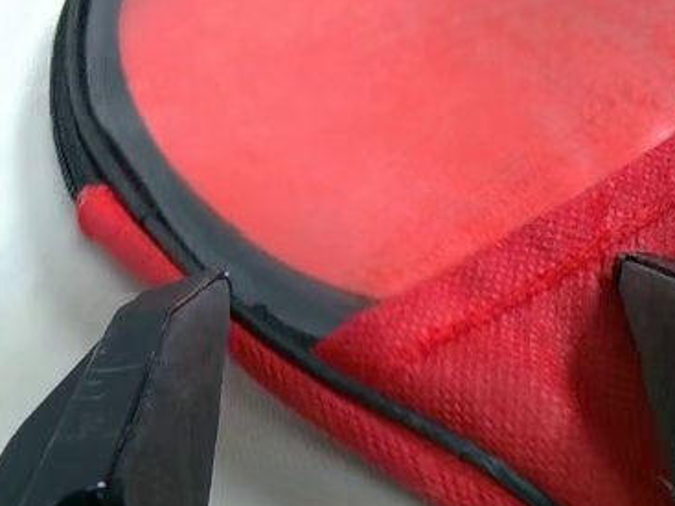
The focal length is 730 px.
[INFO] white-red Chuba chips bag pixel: white-red Chuba chips bag not found
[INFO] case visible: yes
